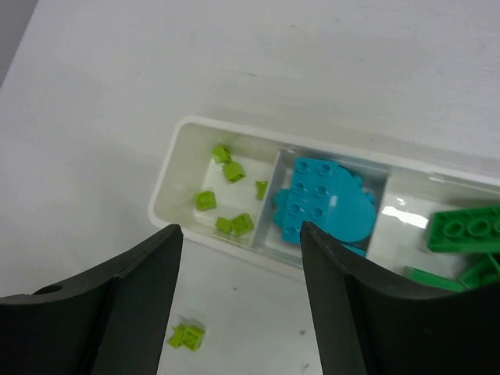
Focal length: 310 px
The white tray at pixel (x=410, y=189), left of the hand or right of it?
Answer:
right
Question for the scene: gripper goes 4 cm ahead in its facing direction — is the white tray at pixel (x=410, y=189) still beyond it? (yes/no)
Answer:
Yes.
